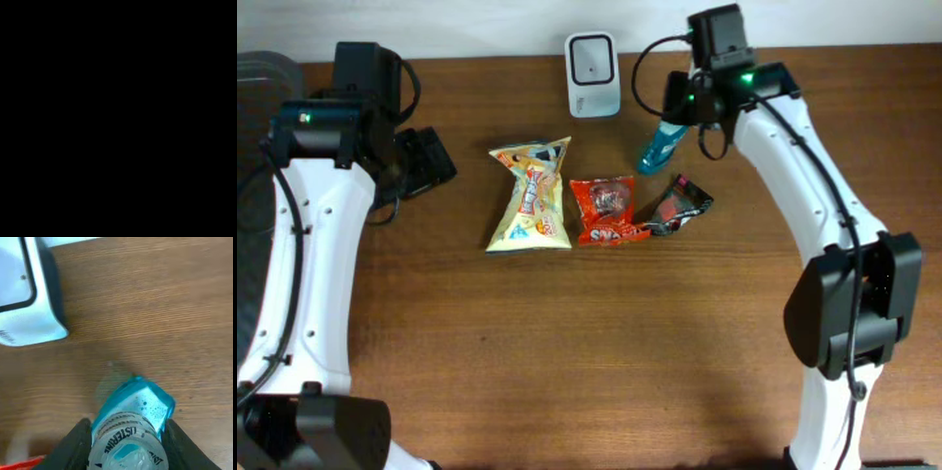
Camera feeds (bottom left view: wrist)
- How far apart are the fingertips and the white barcode scanner near (x=8, y=290) in inches?
- 8.1 inches.
